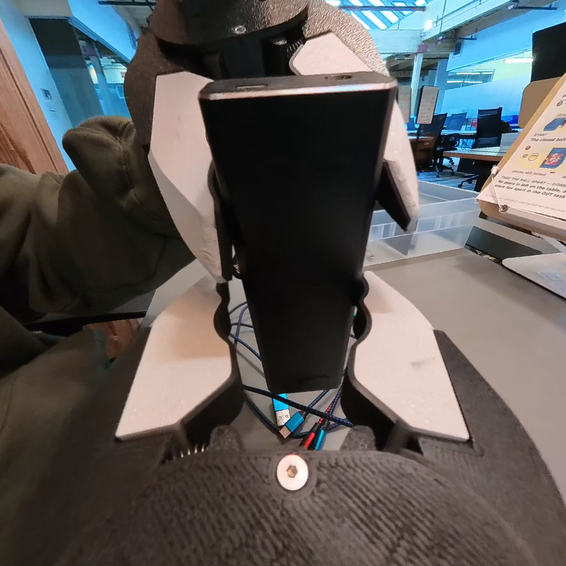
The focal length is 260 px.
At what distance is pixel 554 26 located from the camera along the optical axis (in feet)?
4.124

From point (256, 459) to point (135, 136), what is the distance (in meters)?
0.240

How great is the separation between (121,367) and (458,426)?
0.293 feet

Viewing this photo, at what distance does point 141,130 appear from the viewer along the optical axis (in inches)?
4.00

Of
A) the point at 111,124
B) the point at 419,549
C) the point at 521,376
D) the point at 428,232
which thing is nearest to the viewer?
the point at 419,549

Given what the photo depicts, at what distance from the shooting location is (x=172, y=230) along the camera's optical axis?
0.800ft

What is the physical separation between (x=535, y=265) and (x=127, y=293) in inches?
23.81

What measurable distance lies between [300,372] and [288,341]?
2.5cm

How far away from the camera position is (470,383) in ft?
0.226

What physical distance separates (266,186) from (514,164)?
0.486m

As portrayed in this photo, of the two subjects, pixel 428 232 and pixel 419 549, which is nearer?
pixel 419 549

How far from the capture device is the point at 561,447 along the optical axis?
19.1 centimetres

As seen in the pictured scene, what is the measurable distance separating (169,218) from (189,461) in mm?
214

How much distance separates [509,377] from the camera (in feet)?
0.813

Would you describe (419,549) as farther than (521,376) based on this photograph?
No

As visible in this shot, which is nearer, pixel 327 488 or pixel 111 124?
pixel 327 488

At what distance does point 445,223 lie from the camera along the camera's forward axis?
463mm

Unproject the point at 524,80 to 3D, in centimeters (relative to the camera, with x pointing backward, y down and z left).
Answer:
(-461.6, -361.0, -430.9)

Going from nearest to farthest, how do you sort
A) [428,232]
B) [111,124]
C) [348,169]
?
[348,169] → [111,124] → [428,232]

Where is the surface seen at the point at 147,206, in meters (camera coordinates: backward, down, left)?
(-0.217, -0.061, 0.108)

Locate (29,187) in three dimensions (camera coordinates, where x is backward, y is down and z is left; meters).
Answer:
(-0.263, -0.090, 0.240)

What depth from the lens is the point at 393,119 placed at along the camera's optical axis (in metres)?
0.093

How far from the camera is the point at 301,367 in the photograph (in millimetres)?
140
